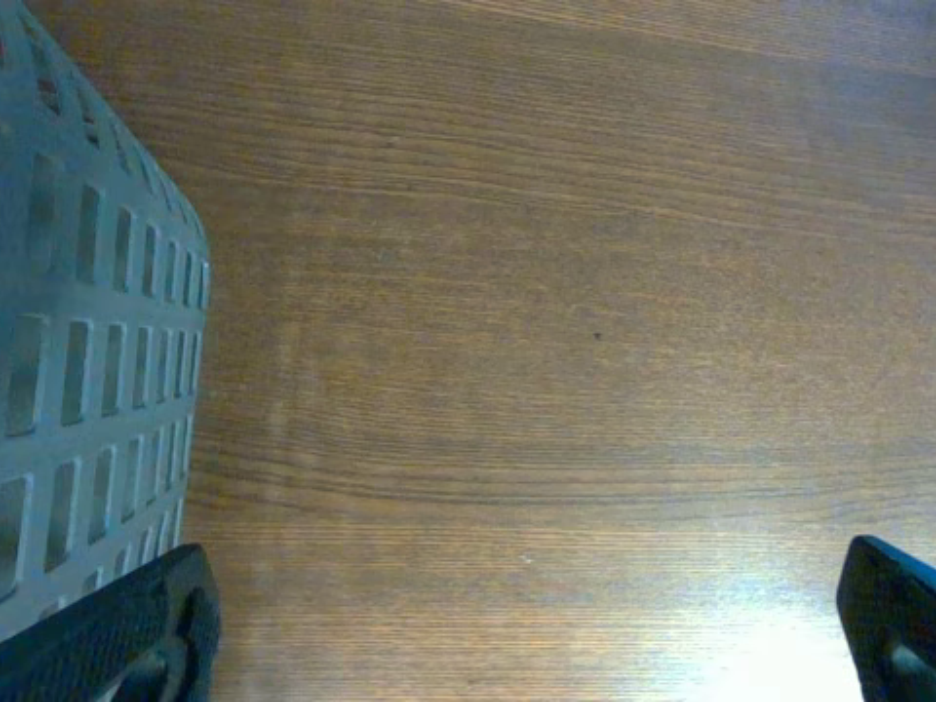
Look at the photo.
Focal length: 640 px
To point directly at the grey slotted basket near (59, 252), which way does the arm need to shift in the wrist camera view, upward or downward?
up
right of the claw: the grey slotted basket?
no
How much farther forward along the gripper's axis is the grey slotted basket than the fingertips? Report lengths in centimetres.
7.3 cm
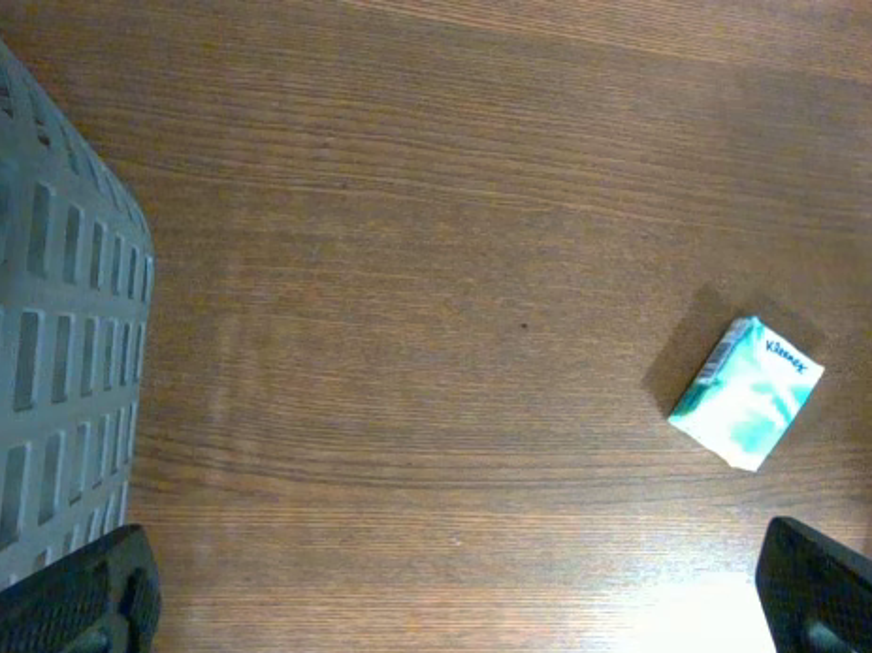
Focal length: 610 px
To point directly at the grey slotted basket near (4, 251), which way does the arm need to shift in the wrist camera view, upward or downward?
up
right of the claw: the grey slotted basket?
no
How much farther forward along the gripper's axis is the grey slotted basket than the fingertips? Report lengths in centimetres.
7.2 cm
